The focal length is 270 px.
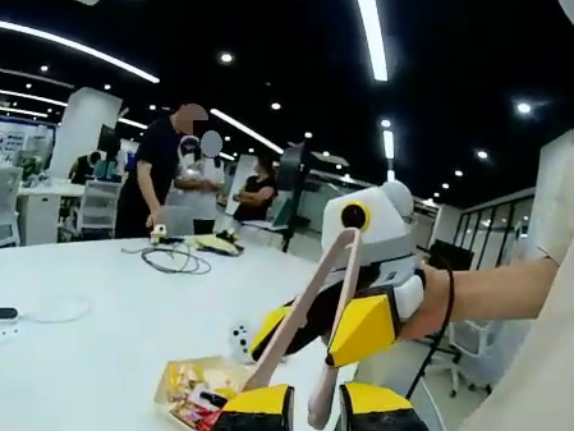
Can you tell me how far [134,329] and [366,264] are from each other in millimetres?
553

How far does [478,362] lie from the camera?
1751mm

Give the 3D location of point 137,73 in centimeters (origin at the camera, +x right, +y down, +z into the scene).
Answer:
(-231.9, -227.1, 330.8)

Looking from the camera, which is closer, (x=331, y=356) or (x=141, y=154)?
(x=331, y=356)

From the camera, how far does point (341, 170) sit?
574.9cm

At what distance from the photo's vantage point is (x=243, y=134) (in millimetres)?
5567

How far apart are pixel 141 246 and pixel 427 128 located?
13.182 feet

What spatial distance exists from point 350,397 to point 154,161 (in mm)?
1605

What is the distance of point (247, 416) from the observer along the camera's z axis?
2.77 inches

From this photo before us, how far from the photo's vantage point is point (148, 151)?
1.394 m

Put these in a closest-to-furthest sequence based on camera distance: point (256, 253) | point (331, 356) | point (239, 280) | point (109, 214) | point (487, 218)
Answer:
point (331, 356), point (239, 280), point (256, 253), point (109, 214), point (487, 218)

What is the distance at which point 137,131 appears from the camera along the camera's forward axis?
530.7 centimetres

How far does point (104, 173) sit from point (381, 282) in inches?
153.98

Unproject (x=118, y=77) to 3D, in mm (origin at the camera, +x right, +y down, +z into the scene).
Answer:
(-3178, -2714, 3883)

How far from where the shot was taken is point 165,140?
144.0 cm

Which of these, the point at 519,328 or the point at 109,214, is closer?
the point at 519,328

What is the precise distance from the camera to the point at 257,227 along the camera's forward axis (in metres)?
2.042

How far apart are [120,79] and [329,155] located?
15.125 ft

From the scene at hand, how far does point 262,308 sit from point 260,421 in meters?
0.804

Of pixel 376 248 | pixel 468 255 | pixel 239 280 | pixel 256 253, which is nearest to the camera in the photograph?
pixel 376 248

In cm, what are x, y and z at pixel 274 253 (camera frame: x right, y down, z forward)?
(-8.5, 25.1, 177.4)

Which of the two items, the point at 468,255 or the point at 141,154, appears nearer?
the point at 141,154

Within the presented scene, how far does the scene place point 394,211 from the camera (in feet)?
0.708
